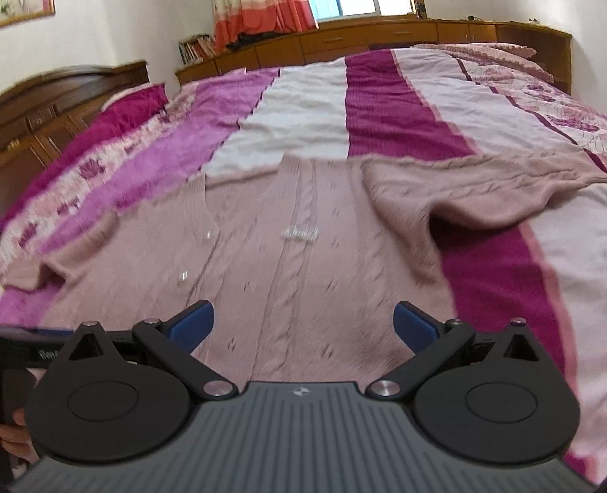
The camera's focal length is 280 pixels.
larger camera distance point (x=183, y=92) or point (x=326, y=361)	point (x=183, y=92)
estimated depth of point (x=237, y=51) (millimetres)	2038
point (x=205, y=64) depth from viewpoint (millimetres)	2127
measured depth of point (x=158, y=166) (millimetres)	628
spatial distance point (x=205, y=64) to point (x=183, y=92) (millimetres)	1271
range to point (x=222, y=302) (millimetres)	224
